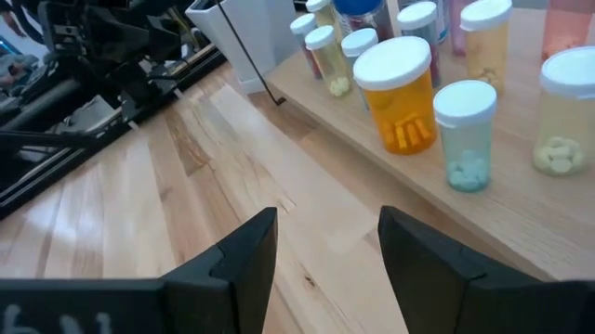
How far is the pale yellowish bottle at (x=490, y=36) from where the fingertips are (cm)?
16.0 centimetres.
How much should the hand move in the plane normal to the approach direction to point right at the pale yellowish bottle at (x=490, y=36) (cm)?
10.4 centimetres right and 6.7 centimetres up.
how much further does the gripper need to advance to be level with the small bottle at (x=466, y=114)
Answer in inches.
1.6 inches.
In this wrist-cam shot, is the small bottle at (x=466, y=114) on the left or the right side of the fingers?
Right.
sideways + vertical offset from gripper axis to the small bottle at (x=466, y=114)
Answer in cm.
6.4 centimetres right and 3.1 centimetres up.
